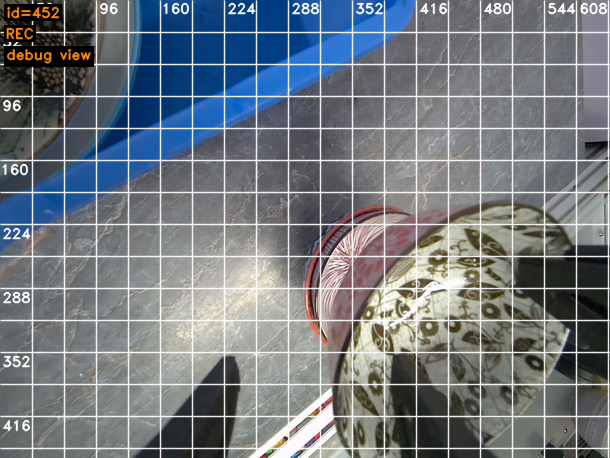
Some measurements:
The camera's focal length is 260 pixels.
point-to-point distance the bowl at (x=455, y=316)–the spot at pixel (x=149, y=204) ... 21.6cm.
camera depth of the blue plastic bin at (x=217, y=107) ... 10.5cm.
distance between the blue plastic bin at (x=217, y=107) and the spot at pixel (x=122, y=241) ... 14.0cm.
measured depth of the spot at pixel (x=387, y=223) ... 16.4cm.
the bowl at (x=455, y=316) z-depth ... 15.1cm.
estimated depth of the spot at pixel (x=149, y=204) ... 19.1cm.
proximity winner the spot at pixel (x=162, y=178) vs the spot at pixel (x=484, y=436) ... The spot at pixel (x=484, y=436).
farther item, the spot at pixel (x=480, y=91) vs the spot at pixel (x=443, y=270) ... The spot at pixel (x=480, y=91).
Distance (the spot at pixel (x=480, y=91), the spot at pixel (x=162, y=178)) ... 33.3cm.
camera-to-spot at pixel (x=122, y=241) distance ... 19.0cm.
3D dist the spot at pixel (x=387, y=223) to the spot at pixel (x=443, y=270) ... 4.1cm.
